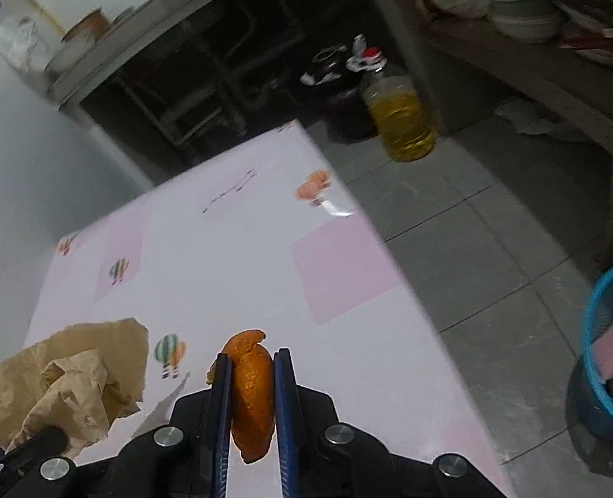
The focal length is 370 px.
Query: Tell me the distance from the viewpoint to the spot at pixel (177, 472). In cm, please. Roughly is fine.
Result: Approximately 6 centimeters.
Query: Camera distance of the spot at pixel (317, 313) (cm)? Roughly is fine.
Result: Somewhere near 27 centimeters.
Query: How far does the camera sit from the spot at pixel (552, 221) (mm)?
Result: Depth: 727 millimeters.
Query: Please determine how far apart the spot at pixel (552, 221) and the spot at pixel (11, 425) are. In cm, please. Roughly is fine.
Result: Roughly 96 centimeters in a straight line.
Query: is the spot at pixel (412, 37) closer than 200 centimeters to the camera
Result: Yes
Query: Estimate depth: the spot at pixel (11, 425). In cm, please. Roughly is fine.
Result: 15 centimeters from the camera.
